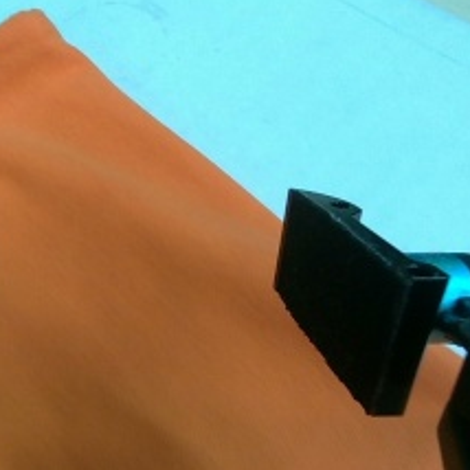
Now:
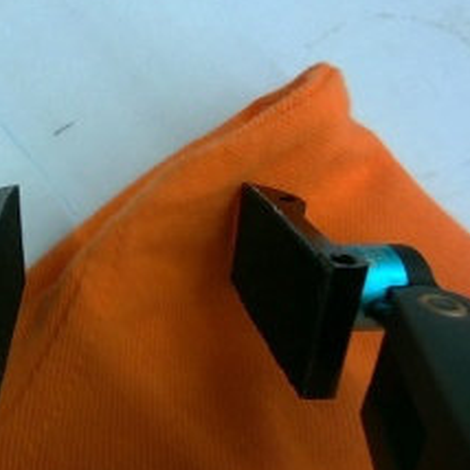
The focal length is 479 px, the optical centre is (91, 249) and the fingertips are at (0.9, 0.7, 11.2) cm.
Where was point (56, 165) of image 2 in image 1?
out of view
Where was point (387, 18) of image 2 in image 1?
[111, 4]
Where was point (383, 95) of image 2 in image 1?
[105, 42]
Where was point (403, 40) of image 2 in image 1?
[118, 14]
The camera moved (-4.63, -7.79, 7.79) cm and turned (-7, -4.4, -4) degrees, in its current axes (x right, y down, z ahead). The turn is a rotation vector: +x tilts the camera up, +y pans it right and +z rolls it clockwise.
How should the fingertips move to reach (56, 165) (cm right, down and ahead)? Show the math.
In image 1: out of view, so can't triangulate
Estimated depth ≈ 12.5 cm
Right of the camera = (x − centre x) × depth ÷ focal length = (56 − 91) × 12.5 ÷ 479 = -0.9 cm
Down from the camera = (y − centre y) × depth ÷ focal length = (165 − 249) × 12.5 ÷ 479 = -2.2 cm
From the fingertips = (right, down, depth) − fingertips = (-0.9, -2.2, 12.5) − (0.9, 0.7, 11.2) = (-1.8, -2.9, 1.3) cm
If I closed now, would that point be between the fingertips? no
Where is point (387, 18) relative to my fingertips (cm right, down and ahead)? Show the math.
In image 1: (111, 4)
Lens distortion: small
With the camera's turn undone = (111, 4) rotated by (7, 4.4, 4) degrees = (172, -74)
Shift in x = 172 − 387 = -215 px
Pixels from centre = 172 − 91 = 81 px
Depth = (focal length × move right − pixels from centre × move ahead) ÷ shift = (479 × (-4.63) − 81 × 7.79) ÷ (-215) = (-2217.77 − 630.99) ÷ (-215) = -2848.76 ÷ (-215) = 13.3 cm
Right of the camera = (x − centre x) × depth ÷ focal length = (387 − 91) × 13.3 ÷ 479 = 8.2 cm
Down from the camera = (y − centre y) × depth ÷ focal length = (18 − 249) × 13.3 ÷ 479 = -6.4 cm
From the fingertips = (right, down, depth) − fingertips = (8.2, -6.4, 13.3) − (0.9, 0.7, 11.2) = (7.3, -7.1, 2.1) cm
If I closed now, would that point be between the fingertips? no
